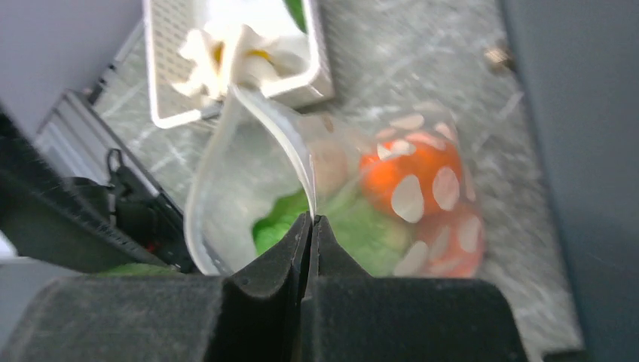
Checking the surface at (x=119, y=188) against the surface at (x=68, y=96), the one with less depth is the surface at (x=119, y=188).
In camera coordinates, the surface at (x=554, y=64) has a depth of 89 millimetres.
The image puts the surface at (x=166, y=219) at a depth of 448 millimetres.
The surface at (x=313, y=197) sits 144 millimetres from the camera.
